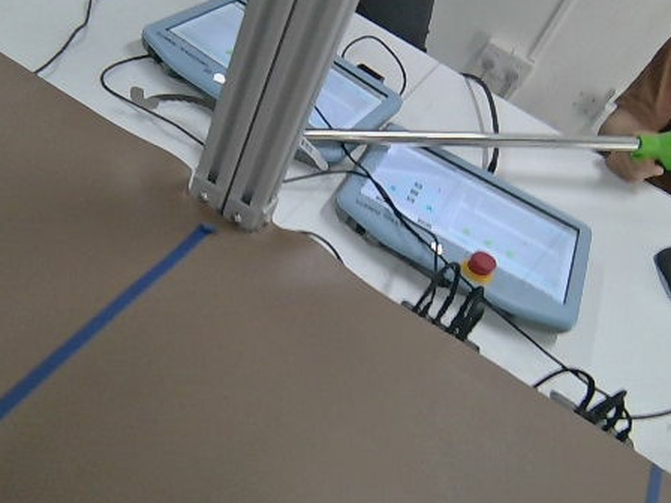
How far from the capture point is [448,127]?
40.49 inches

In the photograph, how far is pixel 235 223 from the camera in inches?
22.00

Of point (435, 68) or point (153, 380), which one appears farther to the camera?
point (435, 68)

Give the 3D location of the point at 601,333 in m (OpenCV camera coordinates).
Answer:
(0.310, 0.096, 0.811)

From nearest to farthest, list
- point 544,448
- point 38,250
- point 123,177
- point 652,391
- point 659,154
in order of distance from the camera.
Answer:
point 38,250
point 544,448
point 123,177
point 652,391
point 659,154

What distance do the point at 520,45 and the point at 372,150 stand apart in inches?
65.55

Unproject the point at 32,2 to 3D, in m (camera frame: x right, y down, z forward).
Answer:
(-0.378, -0.310, 0.873)

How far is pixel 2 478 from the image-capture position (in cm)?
36.0

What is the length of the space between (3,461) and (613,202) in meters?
0.920

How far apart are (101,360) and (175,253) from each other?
11.1cm

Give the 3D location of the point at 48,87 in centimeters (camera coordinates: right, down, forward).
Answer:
(-24.6, -14.0, 59.7)

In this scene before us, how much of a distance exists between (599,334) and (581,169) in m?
0.360

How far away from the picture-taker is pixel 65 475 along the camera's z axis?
373 mm

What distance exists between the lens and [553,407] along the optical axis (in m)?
0.547

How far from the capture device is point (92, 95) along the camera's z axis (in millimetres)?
786

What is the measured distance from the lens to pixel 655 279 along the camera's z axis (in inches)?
36.90

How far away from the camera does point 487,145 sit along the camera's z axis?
3.007ft

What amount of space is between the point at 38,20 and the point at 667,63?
1.103 metres

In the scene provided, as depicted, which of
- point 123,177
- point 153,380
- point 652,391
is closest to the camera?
point 153,380

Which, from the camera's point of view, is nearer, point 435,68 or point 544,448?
point 544,448

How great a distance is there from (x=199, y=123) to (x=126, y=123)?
0.082 m

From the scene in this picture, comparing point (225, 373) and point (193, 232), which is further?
point (193, 232)

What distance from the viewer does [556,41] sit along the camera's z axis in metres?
2.265
